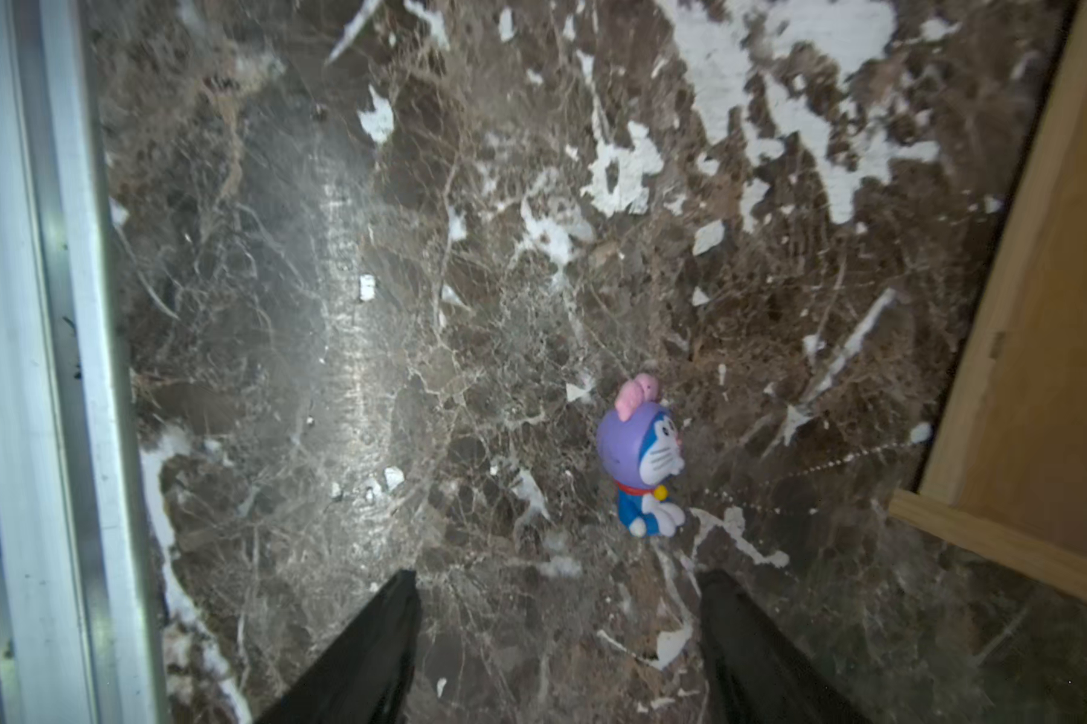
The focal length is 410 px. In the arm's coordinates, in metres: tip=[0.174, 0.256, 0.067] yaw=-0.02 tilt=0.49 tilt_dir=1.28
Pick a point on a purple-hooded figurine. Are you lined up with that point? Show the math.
Purple-hooded figurine: at (642, 467)
Where the gripper would land: (537, 507)
Gap right in the picture ≈ 0.032 m
Gap up in the picture ≈ 0.021 m
Picture right, in the arm's axes = (cos(yaw), sin(yaw)) = (cos(-0.02), sin(-0.02)) = (1.000, -0.020)
Picture up, in the arm's axes = (-sin(yaw), cos(yaw)) = (0.020, 1.000)
Move = gap right · picture right + gap up · picture up = 0.032 · (1.000, -0.020) + 0.021 · (0.020, 1.000) = (0.032, 0.020) m
Goal = tip + move = (0.174, 0.256) + (0.032, 0.020) = (0.206, 0.276) m
Length of the move = √(0.032² + 0.020²) = 0.038 m
Lined up (within 0.02 m)? 0.038 ≥ 0.02, so no
